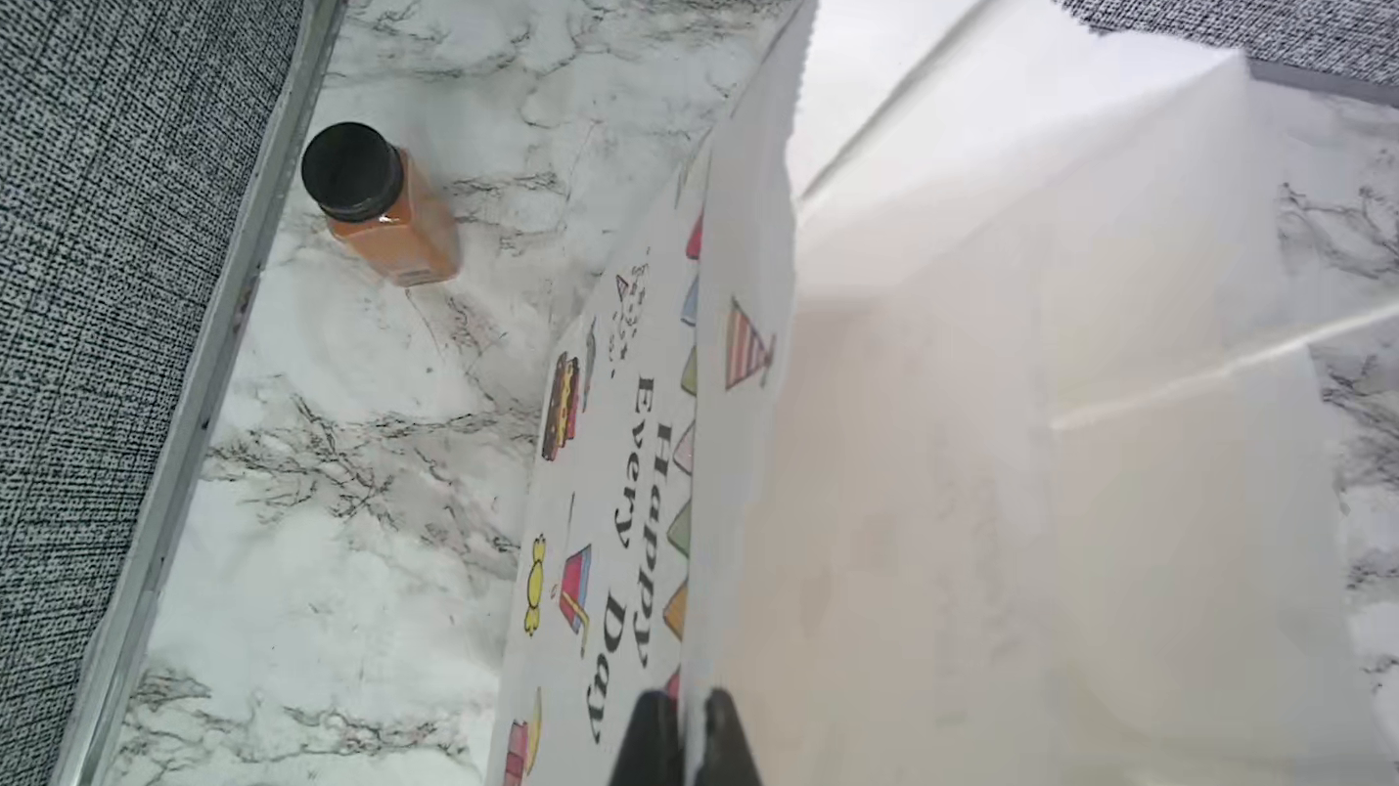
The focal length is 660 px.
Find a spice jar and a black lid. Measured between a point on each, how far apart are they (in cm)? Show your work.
Spice jar: at (386, 213), depth ≈ 31.8 cm
Black lid: at (347, 169), depth ≈ 30.6 cm
Difference across the image ≈ 2.2 cm
Depth difference = 31.8 − 30.6 = 1.2 cm
Straight-line distance = √(difference across the image² + depth difference²) = √(2.2² + 1.2²) = 2.5 cm
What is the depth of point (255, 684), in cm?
35.9
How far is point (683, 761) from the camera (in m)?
0.080
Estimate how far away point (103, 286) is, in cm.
37.9
